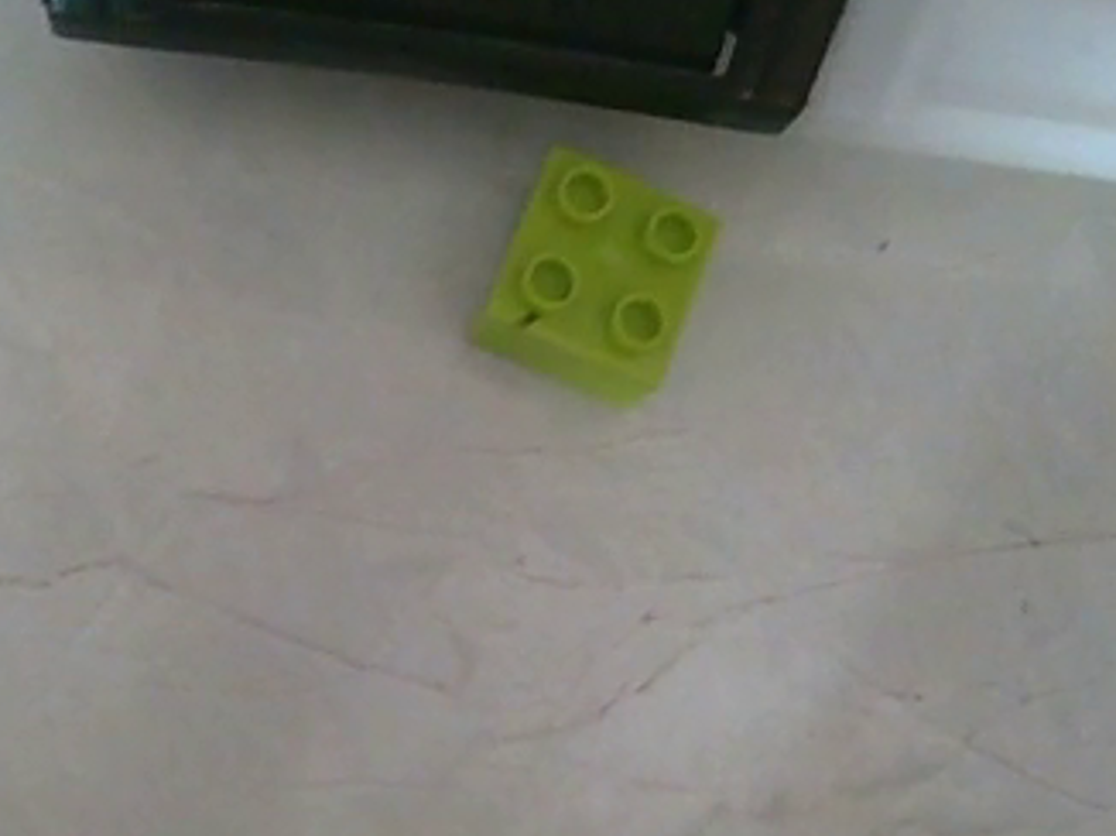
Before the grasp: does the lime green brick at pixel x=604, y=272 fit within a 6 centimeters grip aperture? Yes.
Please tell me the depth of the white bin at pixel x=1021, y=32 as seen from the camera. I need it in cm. About 20.6 centimeters.
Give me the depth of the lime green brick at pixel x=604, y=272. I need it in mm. About 221 millimeters.
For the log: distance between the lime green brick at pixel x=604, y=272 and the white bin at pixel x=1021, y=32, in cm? About 7.3 centimeters.
